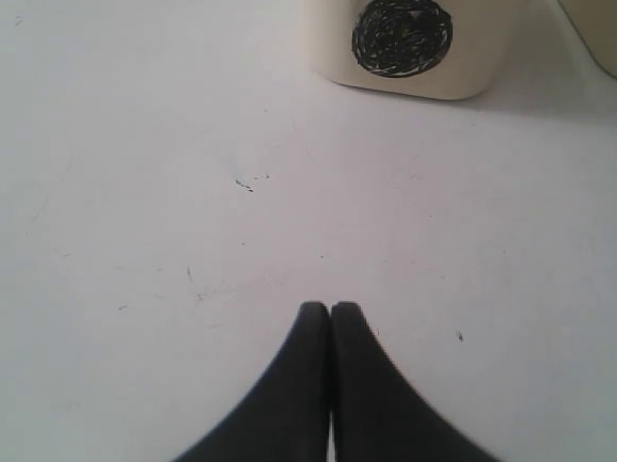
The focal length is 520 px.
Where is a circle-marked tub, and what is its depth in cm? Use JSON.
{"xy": [484, 54], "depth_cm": 28.2}
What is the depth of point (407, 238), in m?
0.250
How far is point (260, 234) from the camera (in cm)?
24.8
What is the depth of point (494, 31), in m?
0.267
